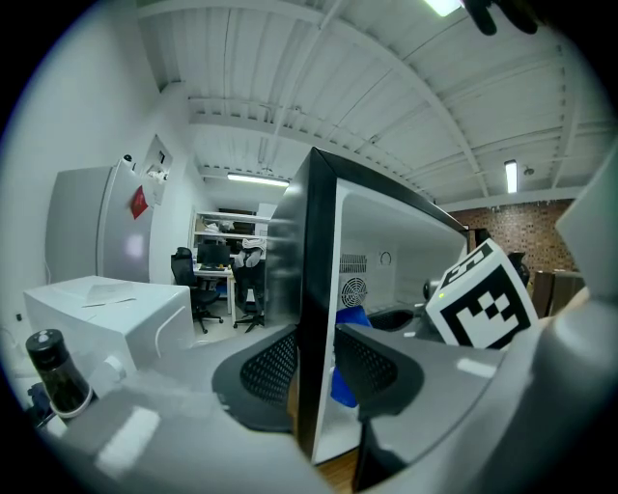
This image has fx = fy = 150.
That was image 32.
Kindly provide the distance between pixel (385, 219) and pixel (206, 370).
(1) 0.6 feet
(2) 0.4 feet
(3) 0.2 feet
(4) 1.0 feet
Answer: (1) 0.6 feet
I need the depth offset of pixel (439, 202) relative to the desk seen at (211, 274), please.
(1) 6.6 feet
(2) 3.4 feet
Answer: (2) 3.4 feet
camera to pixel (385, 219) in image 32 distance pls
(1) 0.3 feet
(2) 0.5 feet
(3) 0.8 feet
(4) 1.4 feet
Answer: (2) 0.5 feet
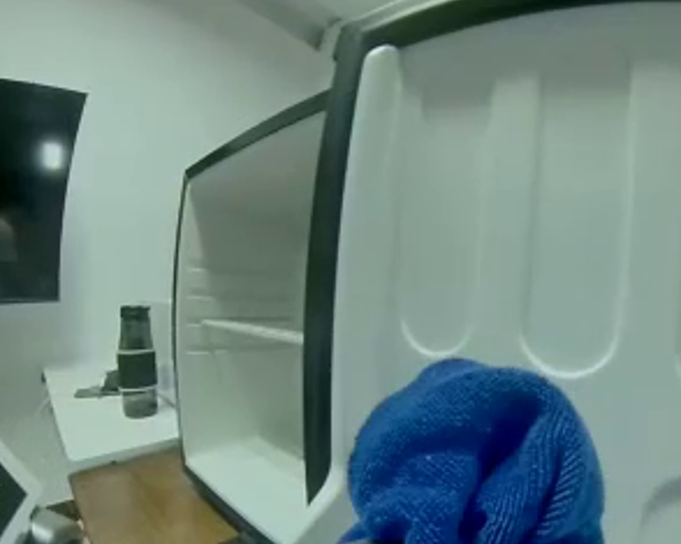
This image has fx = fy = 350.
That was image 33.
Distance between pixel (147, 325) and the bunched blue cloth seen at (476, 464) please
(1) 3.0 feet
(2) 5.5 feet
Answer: (1) 3.0 feet
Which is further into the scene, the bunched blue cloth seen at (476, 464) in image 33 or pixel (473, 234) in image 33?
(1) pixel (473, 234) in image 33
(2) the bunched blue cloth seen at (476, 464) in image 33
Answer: (1) pixel (473, 234) in image 33
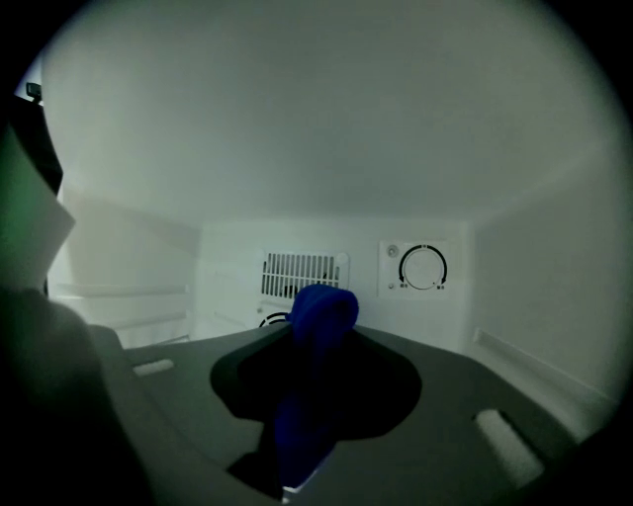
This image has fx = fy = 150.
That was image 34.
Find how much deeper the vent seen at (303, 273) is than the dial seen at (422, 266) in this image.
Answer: 0.1 feet
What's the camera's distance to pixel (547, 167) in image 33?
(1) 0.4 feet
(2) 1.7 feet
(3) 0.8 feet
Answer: (1) 0.4 feet
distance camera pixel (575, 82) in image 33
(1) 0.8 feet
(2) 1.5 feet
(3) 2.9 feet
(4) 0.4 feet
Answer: (4) 0.4 feet
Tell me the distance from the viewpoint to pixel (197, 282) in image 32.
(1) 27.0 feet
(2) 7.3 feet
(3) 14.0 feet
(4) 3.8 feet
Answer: (2) 7.3 feet
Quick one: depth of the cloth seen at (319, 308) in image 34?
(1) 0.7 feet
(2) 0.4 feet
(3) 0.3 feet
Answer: (3) 0.3 feet
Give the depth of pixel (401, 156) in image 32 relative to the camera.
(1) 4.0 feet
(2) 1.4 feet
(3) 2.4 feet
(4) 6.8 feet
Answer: (4) 6.8 feet
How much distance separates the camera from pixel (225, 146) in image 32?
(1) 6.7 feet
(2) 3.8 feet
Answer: (1) 6.7 feet
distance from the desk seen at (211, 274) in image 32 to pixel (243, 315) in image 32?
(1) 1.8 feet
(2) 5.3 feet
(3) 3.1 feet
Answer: (3) 3.1 feet
